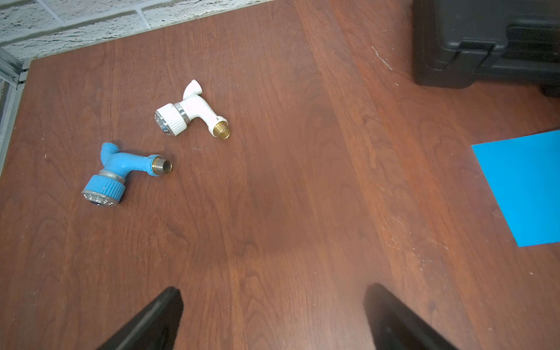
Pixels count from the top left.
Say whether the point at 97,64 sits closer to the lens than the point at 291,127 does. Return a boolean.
false
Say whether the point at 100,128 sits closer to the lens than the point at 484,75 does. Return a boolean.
false
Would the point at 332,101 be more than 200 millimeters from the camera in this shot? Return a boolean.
true
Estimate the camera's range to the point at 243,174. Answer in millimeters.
approx. 266 millimeters
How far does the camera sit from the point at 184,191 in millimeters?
approx. 266 millimeters
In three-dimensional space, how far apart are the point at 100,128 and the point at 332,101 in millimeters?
approx. 362 millimeters
